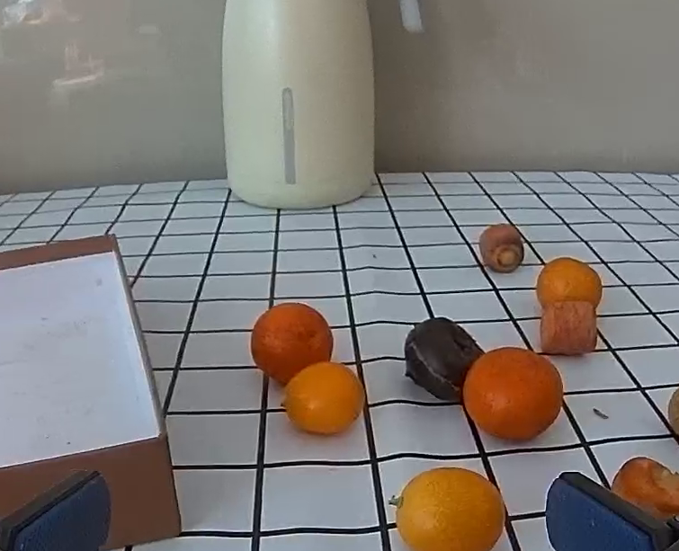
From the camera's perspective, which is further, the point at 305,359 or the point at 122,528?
the point at 305,359

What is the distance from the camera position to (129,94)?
0.659 metres

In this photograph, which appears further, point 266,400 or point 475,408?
point 266,400

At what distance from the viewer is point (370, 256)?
1.565 ft

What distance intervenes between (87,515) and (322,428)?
170 millimetres

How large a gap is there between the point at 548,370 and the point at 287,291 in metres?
0.198

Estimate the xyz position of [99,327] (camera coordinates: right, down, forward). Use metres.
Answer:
(-0.141, 0.030, 0.377)

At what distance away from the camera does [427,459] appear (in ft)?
0.895

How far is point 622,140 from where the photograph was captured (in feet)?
2.291

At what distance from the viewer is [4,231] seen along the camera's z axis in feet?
1.781

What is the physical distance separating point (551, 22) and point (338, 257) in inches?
14.93

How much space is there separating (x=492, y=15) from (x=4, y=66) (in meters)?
0.517

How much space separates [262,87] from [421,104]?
0.207m

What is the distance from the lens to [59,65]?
64.2 cm

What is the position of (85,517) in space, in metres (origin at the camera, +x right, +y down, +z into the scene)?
(-0.048, 0.045, 0.114)

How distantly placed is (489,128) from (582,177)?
4.35 inches

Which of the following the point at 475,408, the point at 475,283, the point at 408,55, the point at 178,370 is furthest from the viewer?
the point at 408,55

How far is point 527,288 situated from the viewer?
0.426 metres

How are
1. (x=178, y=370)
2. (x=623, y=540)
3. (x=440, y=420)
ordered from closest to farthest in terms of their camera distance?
(x=623, y=540), (x=440, y=420), (x=178, y=370)

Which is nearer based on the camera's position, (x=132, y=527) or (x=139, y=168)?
(x=132, y=527)

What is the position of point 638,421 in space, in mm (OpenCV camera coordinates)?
(141, 67, 290)

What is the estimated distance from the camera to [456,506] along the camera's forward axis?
20.7 cm

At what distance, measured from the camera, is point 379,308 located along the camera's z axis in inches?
15.89
